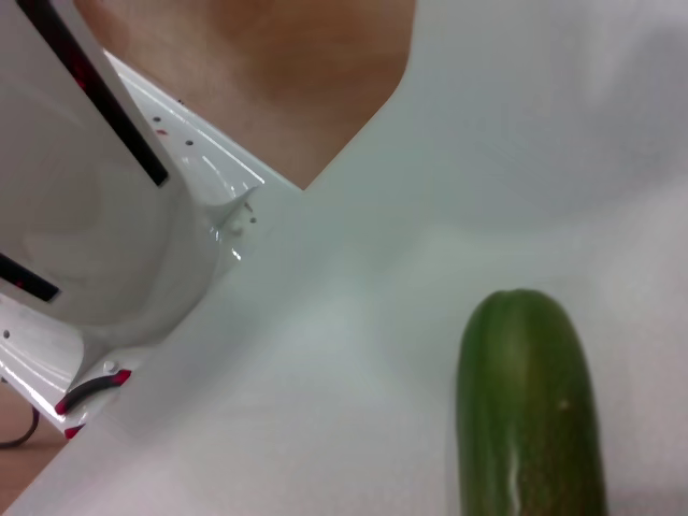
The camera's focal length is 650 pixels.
[INFO] distance camera to the point at (x=459, y=325): 244 mm
[INFO] less depth (the point at (x=117, y=140) vs the point at (x=449, y=17)): the point at (x=449, y=17)
[INFO] distance camera to the point at (x=624, y=327): 244 mm
[INFO] the point at (x=145, y=48) distance to camera: 1152 mm
[INFO] farther of the point at (x=68, y=182) and the point at (x=528, y=156): the point at (x=68, y=182)
[INFO] dist the point at (x=624, y=327) to the point at (x=117, y=140): 450 mm
